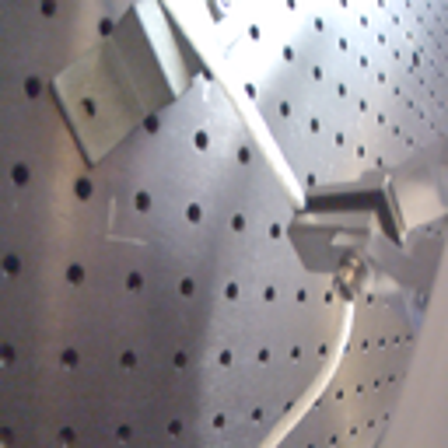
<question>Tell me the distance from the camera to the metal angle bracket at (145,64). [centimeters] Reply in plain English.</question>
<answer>The camera is separated from the metal angle bracket at (145,64) by 12.5 cm.</answer>
